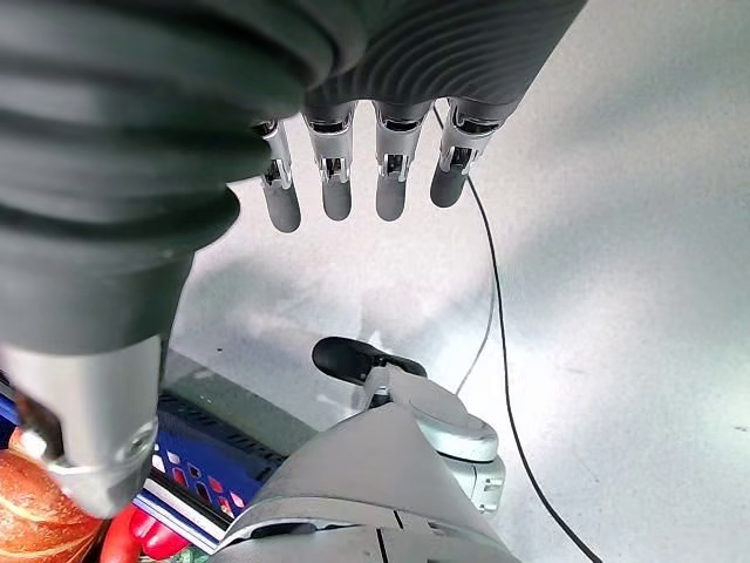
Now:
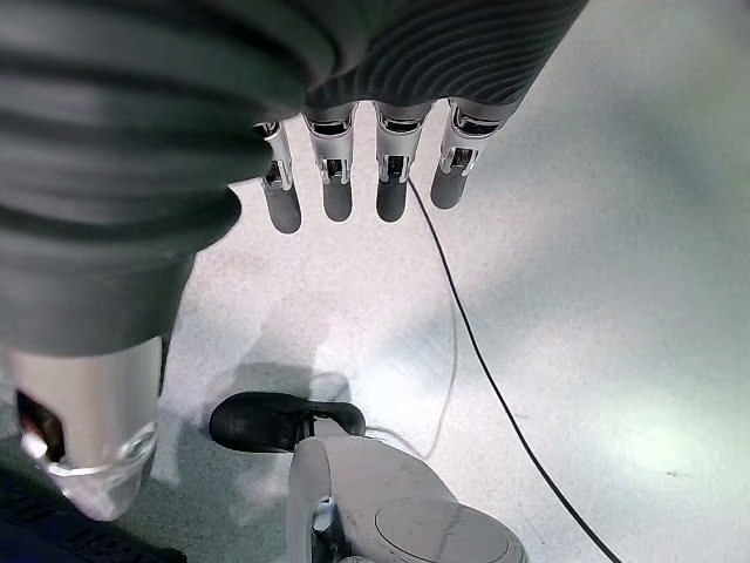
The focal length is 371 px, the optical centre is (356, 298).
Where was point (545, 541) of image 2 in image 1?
[599, 480]
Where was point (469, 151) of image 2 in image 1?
on the gripper
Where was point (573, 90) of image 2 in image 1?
[636, 53]
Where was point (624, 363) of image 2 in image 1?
[689, 321]
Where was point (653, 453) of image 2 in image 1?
[719, 408]
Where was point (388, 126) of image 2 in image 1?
on the gripper
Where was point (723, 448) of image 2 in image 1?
out of view
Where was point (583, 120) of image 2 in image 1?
[646, 81]
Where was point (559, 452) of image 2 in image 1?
[615, 404]
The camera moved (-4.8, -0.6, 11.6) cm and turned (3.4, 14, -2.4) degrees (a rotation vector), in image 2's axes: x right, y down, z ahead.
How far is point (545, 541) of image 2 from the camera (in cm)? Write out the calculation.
Same point in image 1: (599, 480)
Lens distortion: small
With the camera's turn undone = (599, 480) rotated by (-3.4, -14, 2.4) degrees = (483, 493)
Shift in x = 483 - 545 = -62 px
Pixels from centre = 483 - 356 = 127 px
Depth = (focal length * move right - pixels from centre * move ahead) / shift = (371 * (-4.8) - 127 * 11.6) / (-62) = (-1780.8 - 1473.2) / (-62) = -3254 / (-62) = 52.5 cm
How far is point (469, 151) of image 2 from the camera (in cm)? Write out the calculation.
Same point in image 1: it moves with the camera, so can't triangulate
Depth ≈ 13.5 cm
